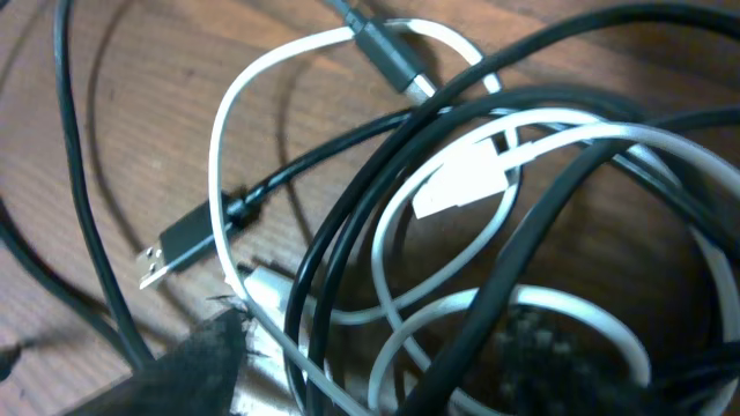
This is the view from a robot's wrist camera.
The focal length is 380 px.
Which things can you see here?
Black cables, white cables, plugs, wooden surface
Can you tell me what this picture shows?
A tangle of black and white cables with plugs on their ends lies on a brown wooden surface.
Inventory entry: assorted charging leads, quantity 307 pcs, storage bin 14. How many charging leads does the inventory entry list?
The entry lists 307 pcs of charging leads.
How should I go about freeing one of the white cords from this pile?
Loosen the loops around it gently and ease it out without yanking or bending it sharply.
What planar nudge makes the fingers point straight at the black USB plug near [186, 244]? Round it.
0.06 m to the left / 0.01 m up
